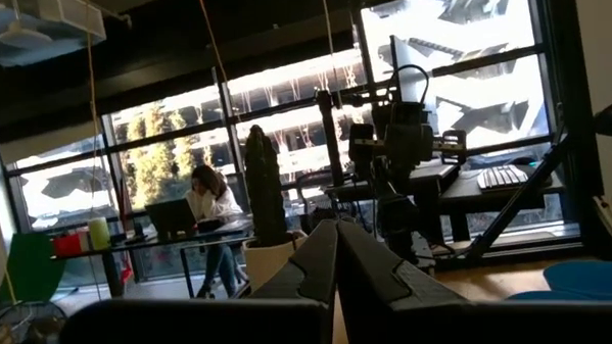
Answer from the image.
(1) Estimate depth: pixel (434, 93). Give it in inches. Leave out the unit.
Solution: 122.3
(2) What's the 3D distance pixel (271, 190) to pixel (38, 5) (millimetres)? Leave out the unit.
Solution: 3013
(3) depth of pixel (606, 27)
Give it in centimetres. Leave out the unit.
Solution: 57.9
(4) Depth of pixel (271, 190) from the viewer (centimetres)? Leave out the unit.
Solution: 64.6
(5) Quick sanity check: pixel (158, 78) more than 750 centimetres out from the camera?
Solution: No.
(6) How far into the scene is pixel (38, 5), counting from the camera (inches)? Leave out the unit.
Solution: 98.9
